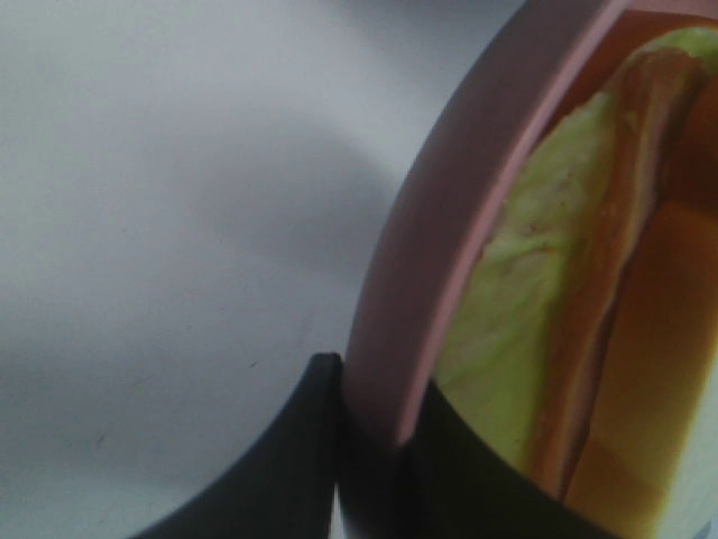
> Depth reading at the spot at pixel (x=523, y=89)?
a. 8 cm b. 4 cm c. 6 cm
a. 8 cm
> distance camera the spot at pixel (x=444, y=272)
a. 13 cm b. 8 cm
b. 8 cm
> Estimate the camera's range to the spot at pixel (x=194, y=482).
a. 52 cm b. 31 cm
b. 31 cm
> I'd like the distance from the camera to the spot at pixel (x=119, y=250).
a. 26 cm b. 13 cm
a. 26 cm
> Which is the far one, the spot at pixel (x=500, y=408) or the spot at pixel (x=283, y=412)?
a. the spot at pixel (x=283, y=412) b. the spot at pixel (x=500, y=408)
b. the spot at pixel (x=500, y=408)
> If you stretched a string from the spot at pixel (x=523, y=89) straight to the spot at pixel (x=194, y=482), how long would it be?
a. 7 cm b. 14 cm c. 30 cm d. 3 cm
c. 30 cm
